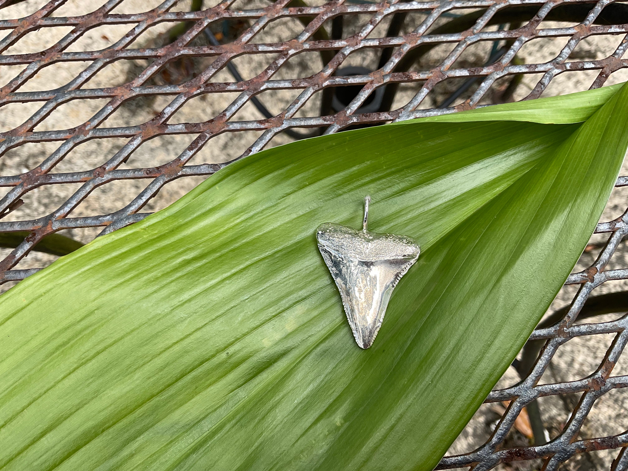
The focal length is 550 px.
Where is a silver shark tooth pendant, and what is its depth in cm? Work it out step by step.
Pixel: (365, 271)
Endpoints: (365, 198), (372, 343)
Size in pixels = √((372 - 365)² + (343 - 198)²) = 145 px
Real size ≈ 5.1 cm
Depth = focal length × real size / size in pixels = 550 × 5.1 / 145 = 19.3 cm
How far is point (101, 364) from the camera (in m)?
0.174
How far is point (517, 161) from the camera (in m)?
0.196
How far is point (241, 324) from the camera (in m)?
0.183
